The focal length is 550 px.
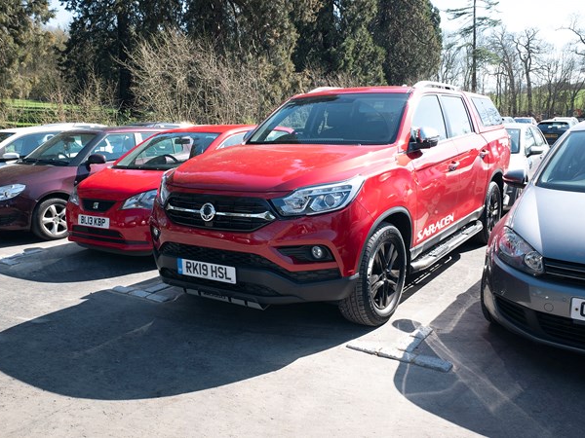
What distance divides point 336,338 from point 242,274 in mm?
938

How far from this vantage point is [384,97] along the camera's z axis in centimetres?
511

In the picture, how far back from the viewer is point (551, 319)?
338 centimetres

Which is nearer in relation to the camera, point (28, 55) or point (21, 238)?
point (21, 238)

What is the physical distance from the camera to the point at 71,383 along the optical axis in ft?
11.5

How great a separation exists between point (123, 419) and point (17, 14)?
27344mm

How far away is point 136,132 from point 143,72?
36.7 ft

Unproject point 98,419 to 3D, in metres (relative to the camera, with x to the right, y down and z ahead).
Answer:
(-1.09, 1.13, 3.08)

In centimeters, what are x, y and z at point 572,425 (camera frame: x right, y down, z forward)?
(153, 113, 296)

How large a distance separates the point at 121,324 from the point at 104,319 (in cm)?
21

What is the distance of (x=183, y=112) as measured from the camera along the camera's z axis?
18372mm

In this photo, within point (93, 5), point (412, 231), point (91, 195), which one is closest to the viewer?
point (412, 231)

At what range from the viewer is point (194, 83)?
19.0 m

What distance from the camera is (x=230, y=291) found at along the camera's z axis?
3.93 m

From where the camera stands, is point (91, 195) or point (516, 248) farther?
point (91, 195)

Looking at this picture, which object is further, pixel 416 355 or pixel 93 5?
pixel 93 5

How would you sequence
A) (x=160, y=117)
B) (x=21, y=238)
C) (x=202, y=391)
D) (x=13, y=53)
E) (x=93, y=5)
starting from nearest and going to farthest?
(x=202, y=391), (x=21, y=238), (x=160, y=117), (x=13, y=53), (x=93, y=5)

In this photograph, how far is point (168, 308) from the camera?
16.1ft

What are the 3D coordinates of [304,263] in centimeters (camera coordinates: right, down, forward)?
(9, 31, 379)

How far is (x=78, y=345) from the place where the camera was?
412cm

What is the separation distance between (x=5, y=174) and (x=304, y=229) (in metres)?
5.77

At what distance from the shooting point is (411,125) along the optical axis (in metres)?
4.86

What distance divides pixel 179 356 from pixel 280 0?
84.6 feet
